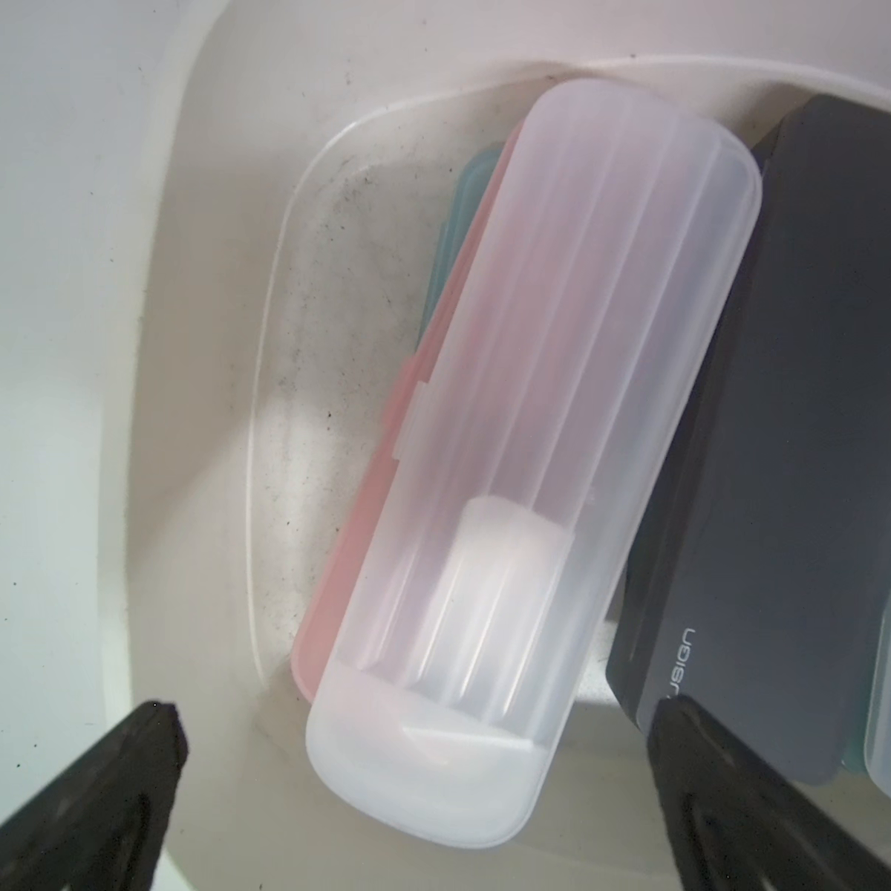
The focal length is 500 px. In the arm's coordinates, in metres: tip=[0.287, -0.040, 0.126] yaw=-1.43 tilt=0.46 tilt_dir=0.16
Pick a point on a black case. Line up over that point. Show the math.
Black case: pixel (770, 540)
Going straight down, the gripper lands at: (423, 617)
Error right in the picture ≈ 0.110 m
Error up in the picture ≈ 0.021 m
Picture right, in the arm's axes = (cos(yaw), sin(yaw)) = (cos(-1.43), sin(-1.43)) = (0.140, -0.990)
Picture up, in the arm's axes = (-sin(yaw), cos(yaw)) = (0.990, 0.140)
Move = error right * picture right + error up * picture up = 0.110 * (0.140, -0.990) + 0.021 * (0.990, 0.140) = (0.036, -0.106) m
Target = tip + move = (0.287, -0.040) + (0.036, -0.106) = (0.323, -0.146) m
Distance to move = sqrt(0.036^2 + (-0.106)^2) = 0.112 m
Lined up before the move (within 0.02 m)? 0.112 >= 0.02, so no
